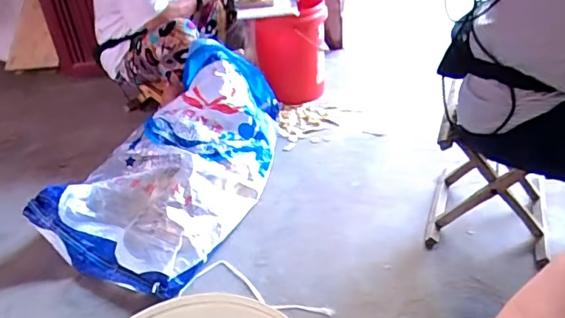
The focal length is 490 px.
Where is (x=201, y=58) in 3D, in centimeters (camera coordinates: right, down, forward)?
(-25.3, -31.3, 153.0)

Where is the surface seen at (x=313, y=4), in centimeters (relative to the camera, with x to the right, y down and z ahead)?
(11.0, -55.7, 176.3)

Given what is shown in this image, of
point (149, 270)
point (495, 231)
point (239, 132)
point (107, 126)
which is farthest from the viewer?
point (107, 126)

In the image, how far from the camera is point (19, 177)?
1595 mm

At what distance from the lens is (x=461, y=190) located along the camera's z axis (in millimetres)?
1362

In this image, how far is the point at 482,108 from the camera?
89.4 centimetres

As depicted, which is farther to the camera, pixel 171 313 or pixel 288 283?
pixel 288 283

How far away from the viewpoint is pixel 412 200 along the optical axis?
136.5 cm

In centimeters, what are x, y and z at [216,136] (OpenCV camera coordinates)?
(-18.9, -6.4, 139.7)

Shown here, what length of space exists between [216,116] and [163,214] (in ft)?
1.244

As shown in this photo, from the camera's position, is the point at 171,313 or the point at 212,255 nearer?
the point at 171,313

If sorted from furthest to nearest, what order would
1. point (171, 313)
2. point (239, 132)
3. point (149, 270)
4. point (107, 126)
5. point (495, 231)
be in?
1. point (107, 126)
2. point (239, 132)
3. point (495, 231)
4. point (149, 270)
5. point (171, 313)

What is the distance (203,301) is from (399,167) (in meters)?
1.017

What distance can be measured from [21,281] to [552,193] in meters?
1.364

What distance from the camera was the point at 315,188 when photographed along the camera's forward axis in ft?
4.668

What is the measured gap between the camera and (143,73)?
170.8cm

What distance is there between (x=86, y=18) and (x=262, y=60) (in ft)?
2.784

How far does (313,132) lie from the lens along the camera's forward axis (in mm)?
1688

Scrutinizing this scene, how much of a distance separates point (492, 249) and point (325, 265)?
0.403m

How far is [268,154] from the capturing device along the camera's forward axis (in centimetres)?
145.1

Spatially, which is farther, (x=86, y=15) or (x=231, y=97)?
(x=86, y=15)

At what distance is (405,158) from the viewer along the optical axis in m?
1.546

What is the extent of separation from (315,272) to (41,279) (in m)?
0.664
